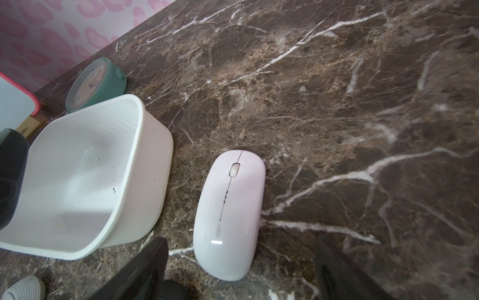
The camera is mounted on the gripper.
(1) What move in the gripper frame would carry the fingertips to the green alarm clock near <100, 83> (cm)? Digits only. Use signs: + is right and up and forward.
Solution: [-26.0, 5.2, 26.9]
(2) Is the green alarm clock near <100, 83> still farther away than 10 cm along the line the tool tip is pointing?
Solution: yes
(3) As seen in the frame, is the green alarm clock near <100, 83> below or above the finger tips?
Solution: above
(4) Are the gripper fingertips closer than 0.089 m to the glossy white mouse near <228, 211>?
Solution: yes
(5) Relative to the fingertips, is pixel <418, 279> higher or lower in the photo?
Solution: lower
